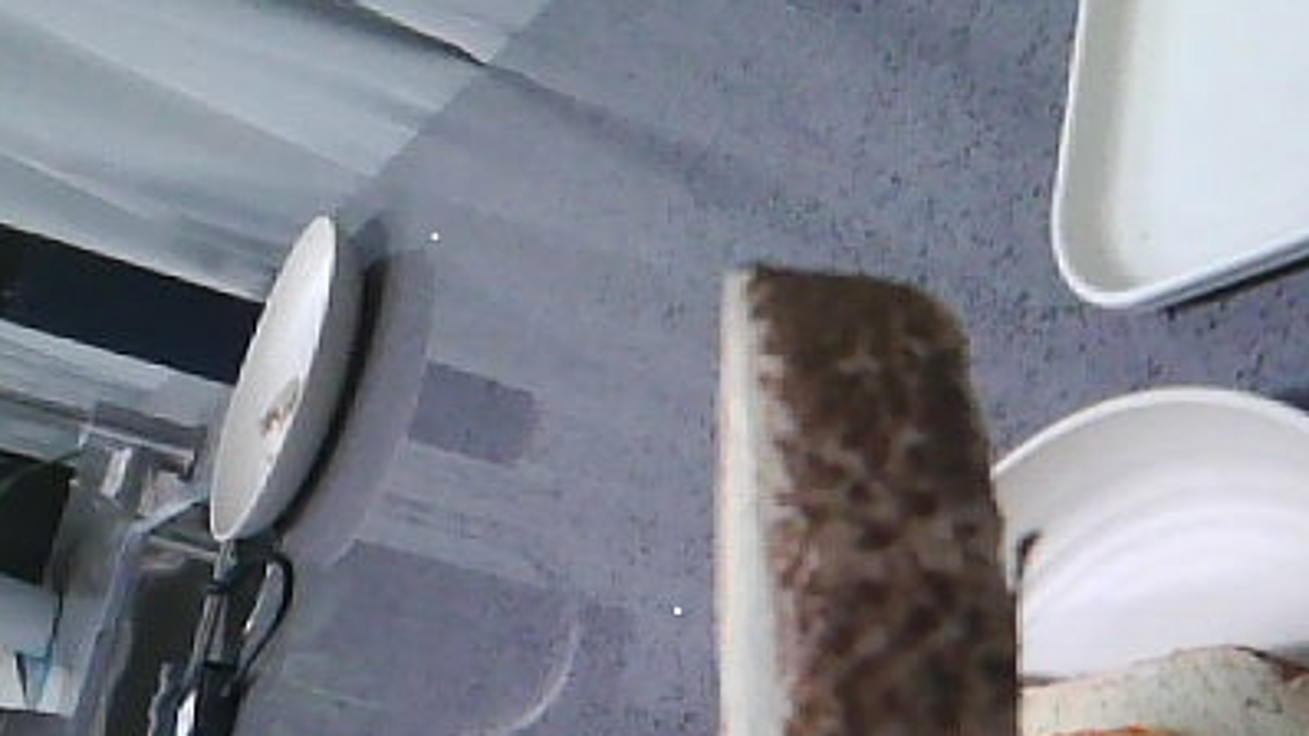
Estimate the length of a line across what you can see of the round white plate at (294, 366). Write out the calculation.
Real size ~ 19.0 cm
Opposite edges: (235, 538), (341, 244)
Size in pixels = sqrt((341 - 235)**2 + (538 - 244)**2) = 313 px
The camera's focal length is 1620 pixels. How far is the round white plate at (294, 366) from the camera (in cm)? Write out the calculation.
Depth = focal length * real size / size in pixels = 1620 * 19.0 / 313 = 98.3 cm
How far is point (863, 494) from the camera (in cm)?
10.2
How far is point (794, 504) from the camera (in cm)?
10.2
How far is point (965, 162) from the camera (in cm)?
44.4
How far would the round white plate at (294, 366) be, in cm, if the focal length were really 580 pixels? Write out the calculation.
Depth = focal length * real size / size in pixels = 580 * 19.0 / 313 = 35.2 cm
